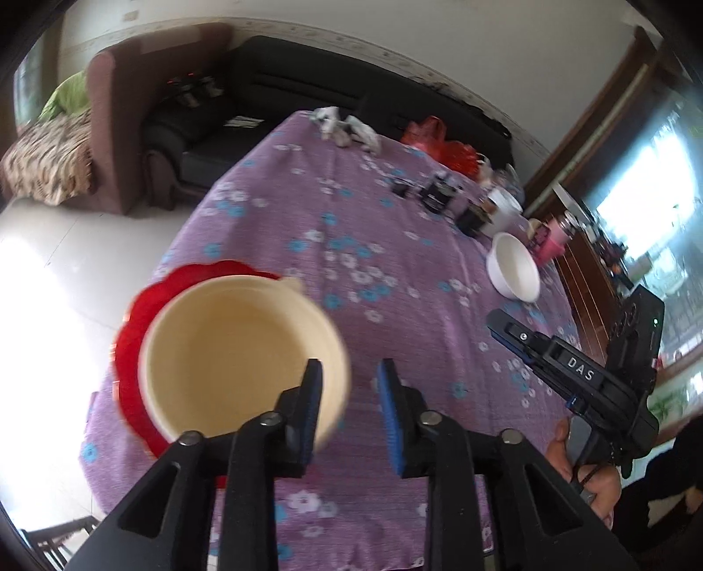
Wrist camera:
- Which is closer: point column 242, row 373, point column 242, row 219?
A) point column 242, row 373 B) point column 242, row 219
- A) point column 242, row 373
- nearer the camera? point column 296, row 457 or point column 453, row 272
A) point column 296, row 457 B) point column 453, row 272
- A) point column 296, row 457
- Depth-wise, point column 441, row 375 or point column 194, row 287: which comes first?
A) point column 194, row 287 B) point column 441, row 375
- A) point column 194, row 287
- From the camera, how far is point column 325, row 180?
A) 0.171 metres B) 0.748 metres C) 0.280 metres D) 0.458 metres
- D) 0.458 metres
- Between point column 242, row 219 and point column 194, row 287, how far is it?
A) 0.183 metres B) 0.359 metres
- A) 0.183 metres
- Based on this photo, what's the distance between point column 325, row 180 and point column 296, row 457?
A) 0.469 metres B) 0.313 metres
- A) 0.469 metres
